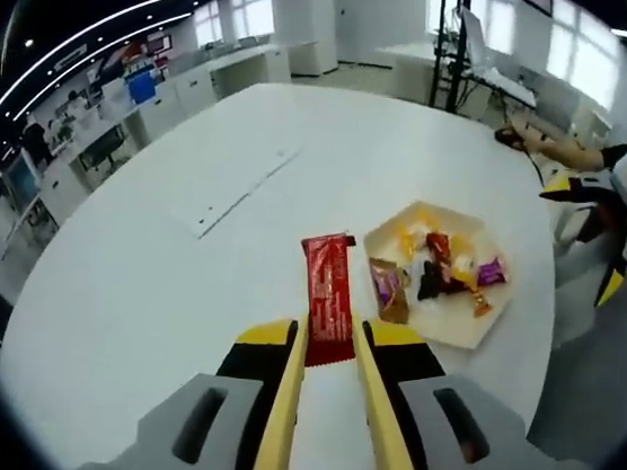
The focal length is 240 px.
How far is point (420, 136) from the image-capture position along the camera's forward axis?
0.514 metres

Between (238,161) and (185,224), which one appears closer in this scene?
(185,224)

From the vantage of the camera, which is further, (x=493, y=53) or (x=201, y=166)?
(x=493, y=53)

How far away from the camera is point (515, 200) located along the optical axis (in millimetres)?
353

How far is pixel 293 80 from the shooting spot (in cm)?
344.6

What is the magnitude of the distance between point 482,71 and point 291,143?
754 millimetres

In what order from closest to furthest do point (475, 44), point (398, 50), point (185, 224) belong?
point (185, 224) → point (475, 44) → point (398, 50)

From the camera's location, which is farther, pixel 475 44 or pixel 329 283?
pixel 475 44

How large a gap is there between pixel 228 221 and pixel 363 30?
477.8cm

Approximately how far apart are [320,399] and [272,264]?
0.631 ft

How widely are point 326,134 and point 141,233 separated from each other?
0.487 meters

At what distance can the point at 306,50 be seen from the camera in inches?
124.54

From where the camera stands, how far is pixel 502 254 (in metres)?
0.252

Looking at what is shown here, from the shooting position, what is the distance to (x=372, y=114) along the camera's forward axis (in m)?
0.614

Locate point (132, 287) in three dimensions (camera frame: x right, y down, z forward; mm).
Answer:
(-318, 98, 322)

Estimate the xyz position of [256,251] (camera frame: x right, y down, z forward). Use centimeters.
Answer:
(-8.5, 2.6, 34.9)

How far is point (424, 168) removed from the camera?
17.10 inches

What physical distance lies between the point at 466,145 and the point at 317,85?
337.7cm

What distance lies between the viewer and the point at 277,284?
12.27 inches

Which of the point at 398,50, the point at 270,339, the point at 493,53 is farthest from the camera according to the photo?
the point at 493,53

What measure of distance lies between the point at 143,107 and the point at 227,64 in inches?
40.75

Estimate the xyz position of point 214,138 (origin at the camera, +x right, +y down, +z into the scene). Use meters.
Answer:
(-0.296, -0.281, 0.620)

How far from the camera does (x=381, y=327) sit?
0.313ft
